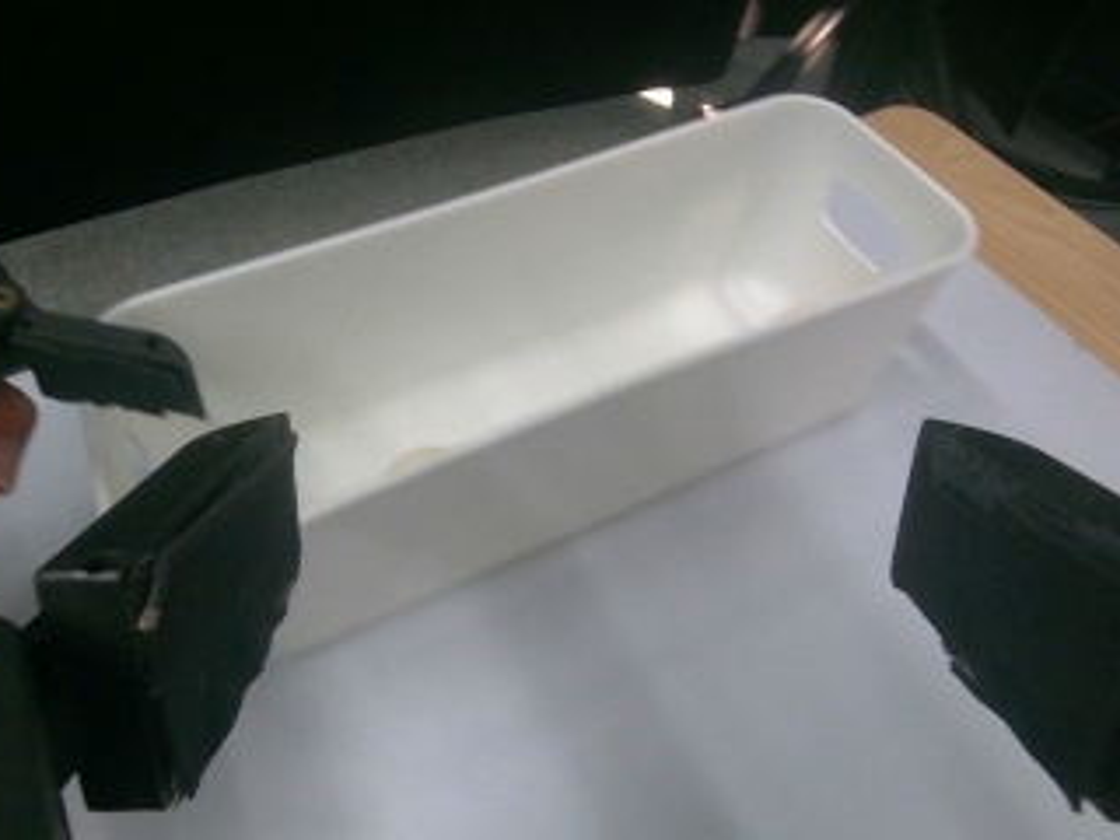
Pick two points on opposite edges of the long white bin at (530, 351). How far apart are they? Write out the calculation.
True size ≈ 12.2 cm
Edge pixels: (481, 194), (590, 523)
Size in the image = sqrt((590 - 481)^2 + (523 - 194)^2) = 347 px
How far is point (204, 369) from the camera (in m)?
0.26
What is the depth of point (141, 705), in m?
0.06
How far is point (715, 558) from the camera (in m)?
0.28
